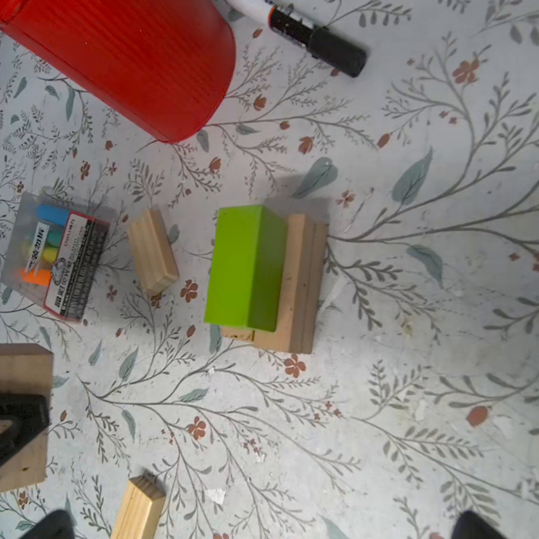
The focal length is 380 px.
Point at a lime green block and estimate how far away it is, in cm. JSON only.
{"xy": [251, 231], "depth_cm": 19.8}
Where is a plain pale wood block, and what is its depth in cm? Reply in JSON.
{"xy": [285, 340], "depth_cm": 21.3}
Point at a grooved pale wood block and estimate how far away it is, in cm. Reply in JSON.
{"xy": [141, 505], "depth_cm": 27.4}
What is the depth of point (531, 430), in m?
0.174
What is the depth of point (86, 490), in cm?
32.9
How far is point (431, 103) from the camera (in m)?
0.216
